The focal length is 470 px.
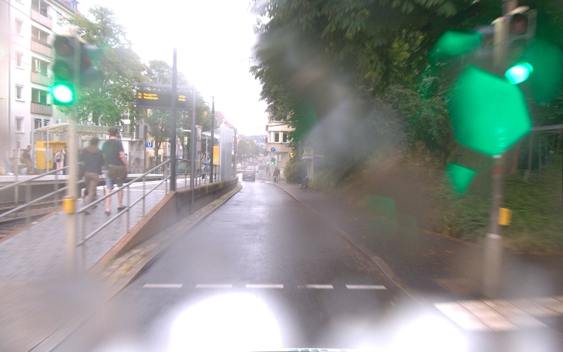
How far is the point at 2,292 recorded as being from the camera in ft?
18.9

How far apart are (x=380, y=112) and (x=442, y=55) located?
34.5 ft

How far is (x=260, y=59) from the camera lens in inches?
496

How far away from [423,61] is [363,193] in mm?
10646

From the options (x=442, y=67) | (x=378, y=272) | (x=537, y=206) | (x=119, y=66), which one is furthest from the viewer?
(x=119, y=66)

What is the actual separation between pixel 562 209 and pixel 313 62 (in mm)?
6396

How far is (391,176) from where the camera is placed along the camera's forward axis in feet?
59.9

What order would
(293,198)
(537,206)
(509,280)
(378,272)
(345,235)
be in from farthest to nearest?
(293,198)
(345,235)
(537,206)
(378,272)
(509,280)

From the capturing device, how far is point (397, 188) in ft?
61.4

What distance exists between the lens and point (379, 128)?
781 inches

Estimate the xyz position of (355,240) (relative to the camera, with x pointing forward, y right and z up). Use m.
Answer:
(9.99, 1.47, -1.36)

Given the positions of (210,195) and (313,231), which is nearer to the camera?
(313,231)

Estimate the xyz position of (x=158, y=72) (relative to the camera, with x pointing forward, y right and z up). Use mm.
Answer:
(74773, -20137, 15103)

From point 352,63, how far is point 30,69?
41559 millimetres

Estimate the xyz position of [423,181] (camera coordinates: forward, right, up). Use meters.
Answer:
(16.56, 4.80, -0.26)

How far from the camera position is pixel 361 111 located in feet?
69.9

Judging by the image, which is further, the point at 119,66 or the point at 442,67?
the point at 119,66

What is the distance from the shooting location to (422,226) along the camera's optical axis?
41.4 feet

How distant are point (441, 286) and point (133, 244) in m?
5.28

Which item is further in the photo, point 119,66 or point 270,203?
point 119,66

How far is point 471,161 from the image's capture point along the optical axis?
11552 millimetres

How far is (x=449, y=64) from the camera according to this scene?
1172 centimetres

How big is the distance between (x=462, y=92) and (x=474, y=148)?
10.9 meters
